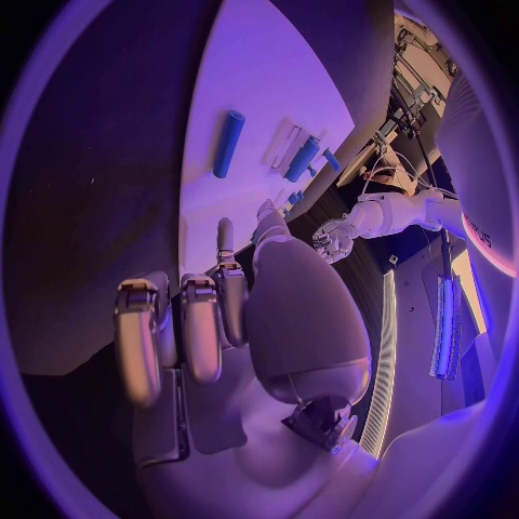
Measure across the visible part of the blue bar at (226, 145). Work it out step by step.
Real size ~ 4.9 cm
Edges: (216, 177), (237, 112)
Size in the image = sqrt((237 - 216)**2 + (177 - 112)**2) = 68 px
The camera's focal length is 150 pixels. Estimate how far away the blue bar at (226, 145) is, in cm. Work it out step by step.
Depth = focal length * real size / size in the image = 150 * 4.9 / 68 = 10.8 cm
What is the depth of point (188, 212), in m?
0.15
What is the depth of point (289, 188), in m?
0.30
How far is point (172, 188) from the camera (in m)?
0.12
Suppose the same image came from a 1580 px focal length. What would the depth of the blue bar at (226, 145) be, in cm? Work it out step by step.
Depth = focal length * real size / size in the image = 1580 * 4.9 / 68 = 113.9 cm
